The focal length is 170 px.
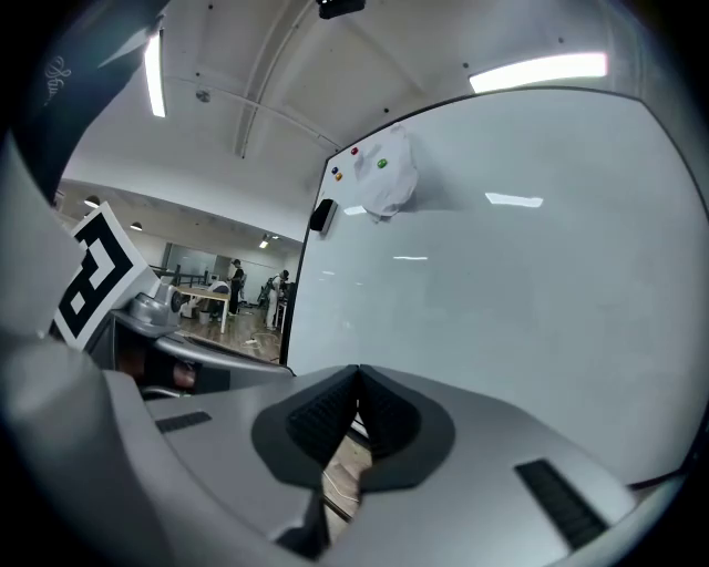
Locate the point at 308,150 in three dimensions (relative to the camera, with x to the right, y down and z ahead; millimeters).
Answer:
(-796, -2161, 2197)

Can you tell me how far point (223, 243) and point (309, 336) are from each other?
4.95m

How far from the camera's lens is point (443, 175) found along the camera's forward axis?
29.3cm

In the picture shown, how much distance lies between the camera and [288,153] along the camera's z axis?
224.9 cm

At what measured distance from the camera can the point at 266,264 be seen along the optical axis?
180.60 inches

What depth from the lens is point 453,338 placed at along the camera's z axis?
0.800ft

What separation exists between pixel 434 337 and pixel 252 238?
5.31m

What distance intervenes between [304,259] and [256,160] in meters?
3.23

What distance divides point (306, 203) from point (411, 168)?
3.44m

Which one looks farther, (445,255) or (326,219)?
(326,219)

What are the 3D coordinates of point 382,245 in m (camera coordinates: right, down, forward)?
(0.055, -0.088, 0.366)

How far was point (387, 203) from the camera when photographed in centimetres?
36.9

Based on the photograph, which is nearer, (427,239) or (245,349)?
(427,239)

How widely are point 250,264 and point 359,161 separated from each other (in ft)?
16.22

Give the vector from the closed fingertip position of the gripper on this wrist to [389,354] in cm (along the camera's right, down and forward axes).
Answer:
(6.8, 8.5, 20.5)

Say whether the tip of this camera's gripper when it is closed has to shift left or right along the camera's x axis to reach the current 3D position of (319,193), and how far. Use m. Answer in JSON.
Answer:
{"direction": "left", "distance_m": 0.145}

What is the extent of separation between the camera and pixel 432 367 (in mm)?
256

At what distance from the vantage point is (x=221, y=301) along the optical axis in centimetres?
308.6

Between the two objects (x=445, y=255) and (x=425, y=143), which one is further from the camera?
(x=425, y=143)

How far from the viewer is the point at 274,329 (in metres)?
3.69

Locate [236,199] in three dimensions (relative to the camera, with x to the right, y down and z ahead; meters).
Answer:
(-2.070, -1.447, 2.299)

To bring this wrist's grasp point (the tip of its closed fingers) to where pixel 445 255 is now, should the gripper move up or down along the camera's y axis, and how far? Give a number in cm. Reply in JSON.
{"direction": "up", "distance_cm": 10.5}

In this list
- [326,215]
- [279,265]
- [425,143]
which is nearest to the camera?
[425,143]

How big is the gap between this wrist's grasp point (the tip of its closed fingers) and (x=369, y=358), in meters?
0.26

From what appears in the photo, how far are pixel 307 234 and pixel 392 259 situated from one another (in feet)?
1.26

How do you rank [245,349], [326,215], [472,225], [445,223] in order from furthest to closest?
[245,349]
[326,215]
[445,223]
[472,225]

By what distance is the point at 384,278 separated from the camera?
349 mm
